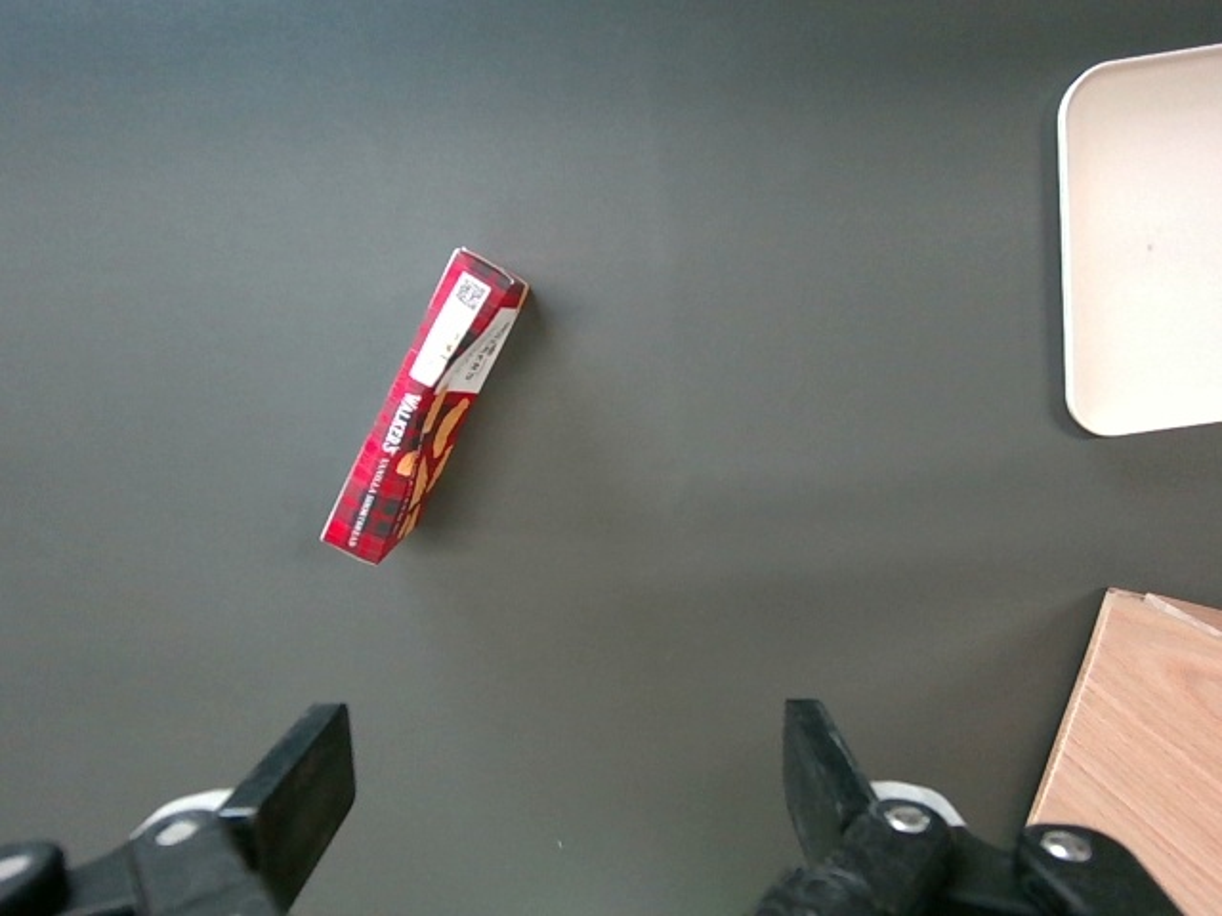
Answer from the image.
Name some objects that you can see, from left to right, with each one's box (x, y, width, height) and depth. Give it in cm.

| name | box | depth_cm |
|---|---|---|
| red cookie box | [321, 248, 208, 315] | 44.7 |
| white plastic tray | [1058, 46, 164, 389] | 53.2 |

